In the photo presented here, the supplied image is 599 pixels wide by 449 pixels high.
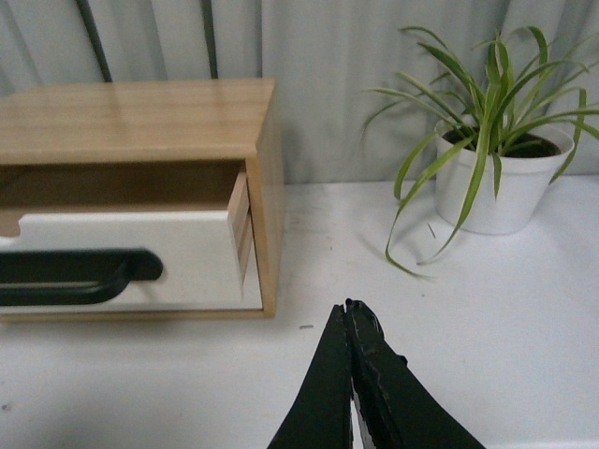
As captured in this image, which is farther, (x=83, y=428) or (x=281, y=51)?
(x=281, y=51)

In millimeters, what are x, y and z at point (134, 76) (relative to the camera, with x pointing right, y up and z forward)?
(-245, 227, 548)

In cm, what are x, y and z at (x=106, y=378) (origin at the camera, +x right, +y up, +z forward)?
(-19.1, -14.7, 36.4)

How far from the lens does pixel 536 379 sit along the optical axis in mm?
352

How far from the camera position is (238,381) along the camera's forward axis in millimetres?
357

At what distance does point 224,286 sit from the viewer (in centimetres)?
26.7

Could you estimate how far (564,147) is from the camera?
0.49m

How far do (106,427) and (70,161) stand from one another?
0.23 metres

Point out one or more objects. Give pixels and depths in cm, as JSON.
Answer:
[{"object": "drawer", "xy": [188, 253], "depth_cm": 24.8}]

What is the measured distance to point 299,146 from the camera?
635mm

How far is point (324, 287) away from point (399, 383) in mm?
392

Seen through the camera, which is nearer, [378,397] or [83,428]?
[378,397]

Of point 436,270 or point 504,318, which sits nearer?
point 504,318

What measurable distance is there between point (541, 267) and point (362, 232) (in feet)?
0.78

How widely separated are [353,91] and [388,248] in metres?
0.25

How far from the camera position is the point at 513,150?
0.52 metres

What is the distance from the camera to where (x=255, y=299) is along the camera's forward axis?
1.308 feet

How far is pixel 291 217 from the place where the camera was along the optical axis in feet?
1.93
